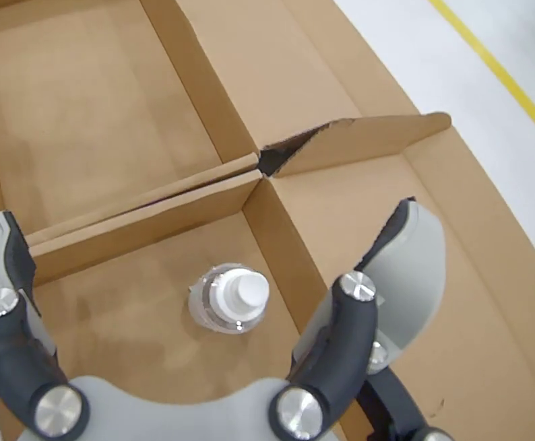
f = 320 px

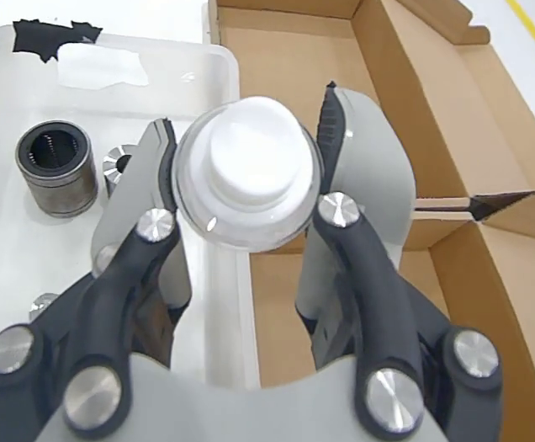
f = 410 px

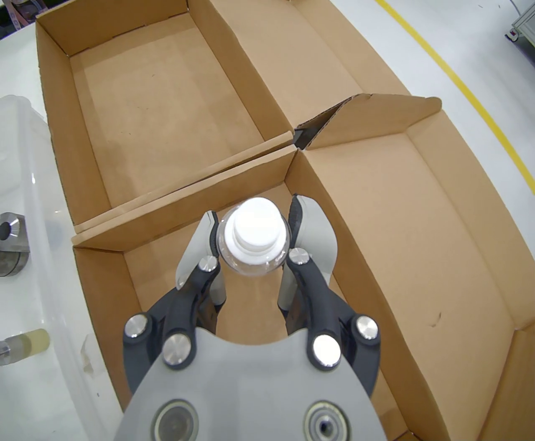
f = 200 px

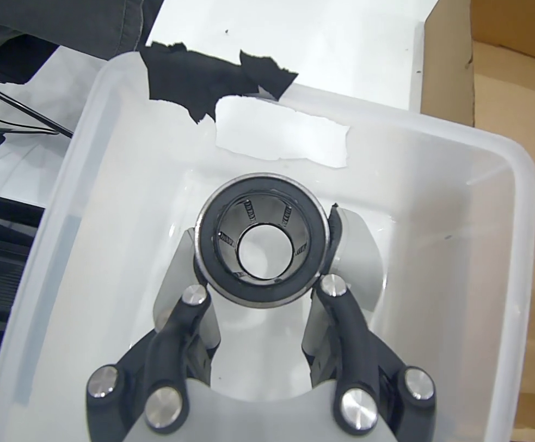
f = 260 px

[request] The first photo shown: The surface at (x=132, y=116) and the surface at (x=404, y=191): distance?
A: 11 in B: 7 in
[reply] A: 11 in
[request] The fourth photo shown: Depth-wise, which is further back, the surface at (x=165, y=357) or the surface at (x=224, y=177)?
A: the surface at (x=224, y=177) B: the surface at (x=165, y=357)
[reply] A: the surface at (x=224, y=177)
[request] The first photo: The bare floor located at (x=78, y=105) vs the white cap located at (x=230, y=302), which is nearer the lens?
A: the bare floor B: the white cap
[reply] B: the white cap
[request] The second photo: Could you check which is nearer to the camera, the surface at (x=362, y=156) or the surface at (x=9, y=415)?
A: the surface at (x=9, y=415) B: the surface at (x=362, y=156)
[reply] A: the surface at (x=9, y=415)
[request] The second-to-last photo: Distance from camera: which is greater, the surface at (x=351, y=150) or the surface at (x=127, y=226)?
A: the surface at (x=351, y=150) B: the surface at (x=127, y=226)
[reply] A: the surface at (x=351, y=150)
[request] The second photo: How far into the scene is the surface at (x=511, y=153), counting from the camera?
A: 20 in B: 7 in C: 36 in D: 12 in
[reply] A: 20 in
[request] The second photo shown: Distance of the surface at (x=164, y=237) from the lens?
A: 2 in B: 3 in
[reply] B: 3 in
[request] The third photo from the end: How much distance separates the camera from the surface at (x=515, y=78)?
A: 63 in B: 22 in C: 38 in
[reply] A: 63 in
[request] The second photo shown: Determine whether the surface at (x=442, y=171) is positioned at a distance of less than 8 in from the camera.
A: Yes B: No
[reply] B: No
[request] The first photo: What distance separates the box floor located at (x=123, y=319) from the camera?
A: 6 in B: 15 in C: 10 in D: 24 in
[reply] C: 10 in
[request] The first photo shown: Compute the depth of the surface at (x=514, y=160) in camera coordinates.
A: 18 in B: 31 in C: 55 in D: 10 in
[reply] C: 55 in
